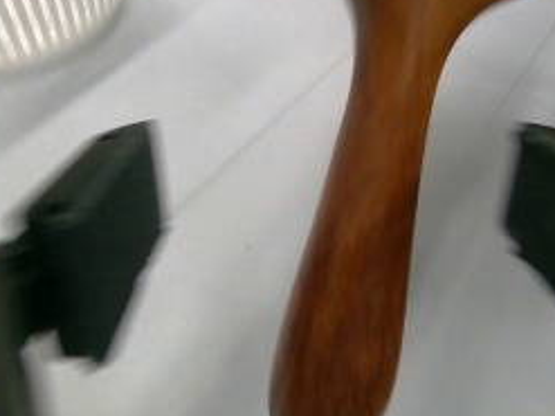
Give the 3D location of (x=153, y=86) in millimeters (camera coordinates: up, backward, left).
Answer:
(62, -252, 63)

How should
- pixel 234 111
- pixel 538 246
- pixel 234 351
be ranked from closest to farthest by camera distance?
pixel 538 246
pixel 234 351
pixel 234 111

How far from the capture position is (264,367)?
0.196 meters

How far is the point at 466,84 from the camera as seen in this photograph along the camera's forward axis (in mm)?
295

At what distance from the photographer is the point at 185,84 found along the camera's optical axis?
256 mm

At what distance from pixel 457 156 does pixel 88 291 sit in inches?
9.13

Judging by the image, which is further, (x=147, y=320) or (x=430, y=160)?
(x=430, y=160)

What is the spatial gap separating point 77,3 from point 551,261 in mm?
229

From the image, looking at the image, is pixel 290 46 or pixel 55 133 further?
pixel 290 46

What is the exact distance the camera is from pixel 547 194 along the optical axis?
0.298 feet

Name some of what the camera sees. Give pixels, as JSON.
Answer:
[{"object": "handle", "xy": [356, 268]}]

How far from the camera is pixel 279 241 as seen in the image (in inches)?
8.80

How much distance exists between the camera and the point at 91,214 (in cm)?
7.7

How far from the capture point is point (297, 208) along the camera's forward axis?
23.3cm

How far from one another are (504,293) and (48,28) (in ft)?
0.817

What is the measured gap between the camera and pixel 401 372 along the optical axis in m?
0.204

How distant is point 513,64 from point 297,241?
0.671 ft

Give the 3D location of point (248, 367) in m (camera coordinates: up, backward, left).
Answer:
(-0.063, -0.195, 0.011)
